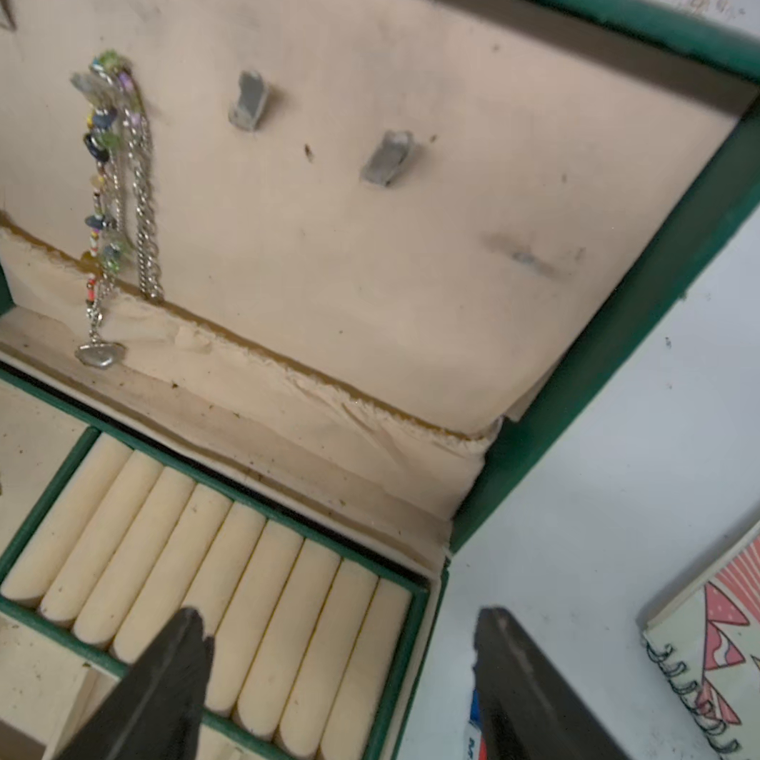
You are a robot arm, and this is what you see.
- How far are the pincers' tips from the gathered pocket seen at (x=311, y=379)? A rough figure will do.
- 97 mm
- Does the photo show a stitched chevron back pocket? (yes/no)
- no
